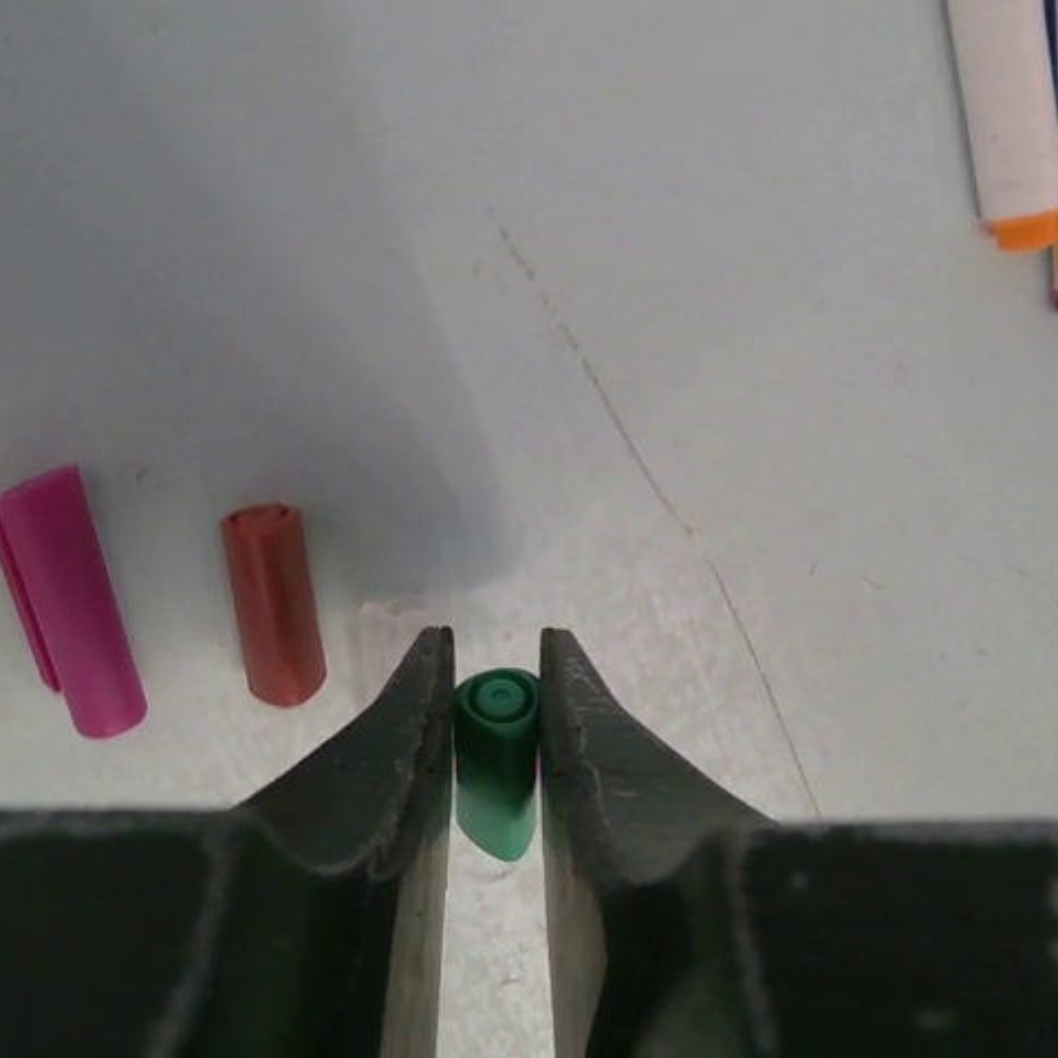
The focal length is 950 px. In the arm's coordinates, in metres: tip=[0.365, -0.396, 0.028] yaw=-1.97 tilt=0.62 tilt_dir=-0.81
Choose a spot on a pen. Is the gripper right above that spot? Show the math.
Pen: at (1010, 93)
Where the gripper would land: (473, 604)
Error right in the image ≈ 0.086 m
Error up in the image ≈ 0.082 m
Image right, in the arm's axes = (cos(yaw), sin(yaw)) = (cos(-1.97), sin(-1.97)) = (-0.389, -0.921)
Image up, in the arm's axes = (-sin(yaw), cos(yaw)) = (0.921, -0.389)
Move = error right × image right + error up × image up = 0.086 × (-0.389, -0.921) + 0.082 × (0.921, -0.389) = (0.042, -0.111) m
Target = tip + move = (0.365, -0.396) + (0.042, -0.111) = (0.407, -0.507) m
Length of the move = √(0.042² + (-0.111)²) = 0.119 m
Lined up (within 0.02 m)? 0.119 ≥ 0.02, so no
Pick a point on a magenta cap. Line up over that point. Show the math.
Magenta cap: at (42, 530)
Where the gripper would land: (473, 604)
Error right in the image ≈ -0.064 m
Error up in the image ≈ 0.022 m
Image right, in the arm's axes = (cos(yaw), sin(yaw)) = (cos(-1.97), sin(-1.97)) = (-0.389, -0.921)
Image up, in the arm's axes = (-sin(yaw), cos(yaw)) = (0.921, -0.389)
Move = error right × image right + error up × image up = -0.064 × (-0.389, -0.921) + 0.022 × (0.921, -0.389) = (0.045, 0.050) m
Target = tip + move = (0.365, -0.396) + (0.045, 0.050) = (0.410, -0.346) m
Length of the move = √(0.045² + 0.050²) = 0.067 m
Lined up before moving (within 0.02 m)? 0.067 ≥ 0.02, so no
